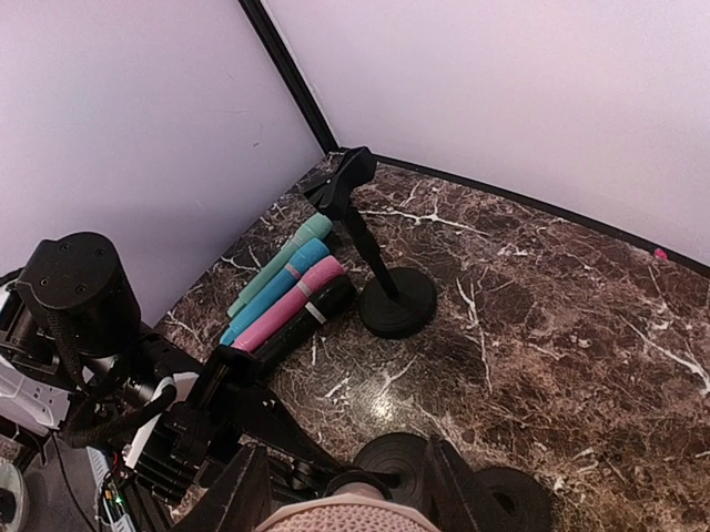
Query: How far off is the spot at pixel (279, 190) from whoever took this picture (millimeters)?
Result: 870 mm
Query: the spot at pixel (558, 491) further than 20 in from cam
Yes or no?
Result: no
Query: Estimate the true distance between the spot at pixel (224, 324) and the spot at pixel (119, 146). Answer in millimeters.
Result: 385 mm
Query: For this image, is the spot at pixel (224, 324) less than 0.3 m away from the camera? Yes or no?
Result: no
